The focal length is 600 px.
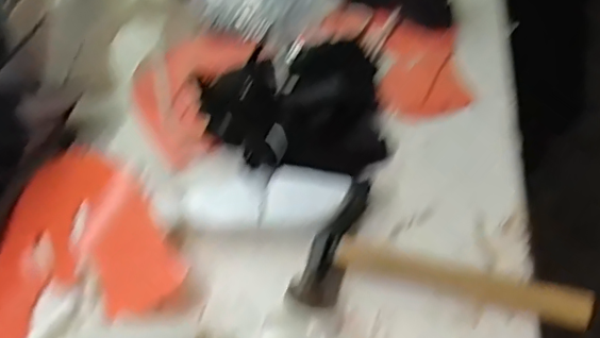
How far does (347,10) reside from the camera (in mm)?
877

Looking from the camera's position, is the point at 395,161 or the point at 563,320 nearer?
the point at 563,320

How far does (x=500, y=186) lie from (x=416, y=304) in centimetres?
15.0

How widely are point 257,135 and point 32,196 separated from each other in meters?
0.268

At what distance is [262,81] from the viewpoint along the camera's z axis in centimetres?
69.1

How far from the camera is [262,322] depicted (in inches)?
20.06

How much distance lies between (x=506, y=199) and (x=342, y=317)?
0.193 m

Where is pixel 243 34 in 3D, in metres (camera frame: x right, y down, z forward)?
(-0.080, -0.190, 0.847)

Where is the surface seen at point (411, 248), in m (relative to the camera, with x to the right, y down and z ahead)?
(0.105, 0.075, 0.566)

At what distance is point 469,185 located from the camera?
601mm

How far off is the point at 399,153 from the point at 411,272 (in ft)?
0.532

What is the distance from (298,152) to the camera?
24.34 inches

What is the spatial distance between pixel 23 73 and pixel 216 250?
12.38 inches

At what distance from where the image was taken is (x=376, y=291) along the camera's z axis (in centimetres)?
53.3

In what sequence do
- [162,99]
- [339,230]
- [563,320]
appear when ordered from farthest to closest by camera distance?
1. [162,99]
2. [339,230]
3. [563,320]

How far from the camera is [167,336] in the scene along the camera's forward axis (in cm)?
51.4

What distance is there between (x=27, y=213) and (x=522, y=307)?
1.689ft

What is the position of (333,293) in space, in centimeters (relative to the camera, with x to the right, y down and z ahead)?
(3.0, 11.2, 53.5)

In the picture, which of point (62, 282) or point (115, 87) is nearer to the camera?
point (62, 282)

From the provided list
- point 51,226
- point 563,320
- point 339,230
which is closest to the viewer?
point 563,320

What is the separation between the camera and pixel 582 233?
1.426 m

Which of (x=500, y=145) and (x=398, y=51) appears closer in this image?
(x=500, y=145)

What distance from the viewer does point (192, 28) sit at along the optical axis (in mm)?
869
